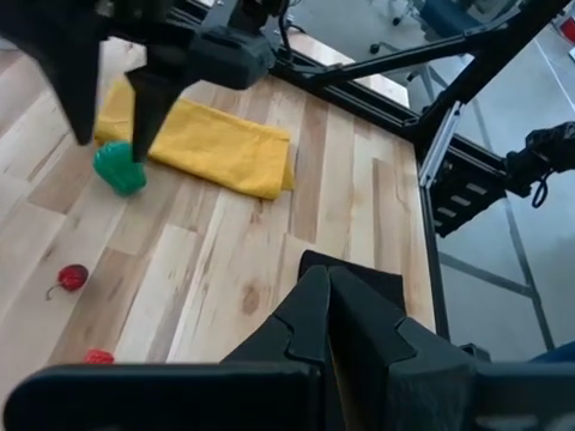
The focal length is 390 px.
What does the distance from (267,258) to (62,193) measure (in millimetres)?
222

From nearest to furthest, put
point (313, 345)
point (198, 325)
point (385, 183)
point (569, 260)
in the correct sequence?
1. point (313, 345)
2. point (198, 325)
3. point (385, 183)
4. point (569, 260)

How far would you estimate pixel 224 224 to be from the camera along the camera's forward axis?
1.486ft

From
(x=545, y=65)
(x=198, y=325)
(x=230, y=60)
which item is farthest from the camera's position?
(x=545, y=65)

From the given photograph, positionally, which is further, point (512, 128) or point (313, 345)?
point (512, 128)

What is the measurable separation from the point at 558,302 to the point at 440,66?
6.853 ft

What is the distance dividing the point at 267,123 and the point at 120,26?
14.88 inches

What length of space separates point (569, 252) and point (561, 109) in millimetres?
2112

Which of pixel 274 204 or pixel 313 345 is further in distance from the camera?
pixel 274 204

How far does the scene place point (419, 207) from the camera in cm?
63.4

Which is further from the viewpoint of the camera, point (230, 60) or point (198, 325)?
point (198, 325)

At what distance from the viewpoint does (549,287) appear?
226.0 centimetres

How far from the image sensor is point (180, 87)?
0.23 m

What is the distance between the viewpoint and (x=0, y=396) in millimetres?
285

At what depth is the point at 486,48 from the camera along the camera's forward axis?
0.58 meters

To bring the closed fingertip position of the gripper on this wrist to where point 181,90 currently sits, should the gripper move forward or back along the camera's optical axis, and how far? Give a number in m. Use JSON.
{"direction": "forward", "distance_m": 0.121}

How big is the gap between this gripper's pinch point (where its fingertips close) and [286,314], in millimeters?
38

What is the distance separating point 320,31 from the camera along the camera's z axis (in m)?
2.73

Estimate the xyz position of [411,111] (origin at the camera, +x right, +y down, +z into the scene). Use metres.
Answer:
(0.245, -0.205, 0.761)

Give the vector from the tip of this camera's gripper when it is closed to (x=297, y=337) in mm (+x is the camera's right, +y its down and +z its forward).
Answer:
(-11, 0, -44)

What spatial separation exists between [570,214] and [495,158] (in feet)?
9.12

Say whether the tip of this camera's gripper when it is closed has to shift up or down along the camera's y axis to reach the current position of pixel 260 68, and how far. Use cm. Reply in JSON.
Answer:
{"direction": "up", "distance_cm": 10.2}

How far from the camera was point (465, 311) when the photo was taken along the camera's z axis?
1.84 m

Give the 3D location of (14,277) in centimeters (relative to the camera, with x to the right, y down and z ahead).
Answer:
(-23.1, 5.2, 33.2)

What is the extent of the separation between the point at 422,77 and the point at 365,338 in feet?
11.05

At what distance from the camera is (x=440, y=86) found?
3.05 meters

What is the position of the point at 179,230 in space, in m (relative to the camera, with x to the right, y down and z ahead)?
(-0.117, 0.016, 0.423)
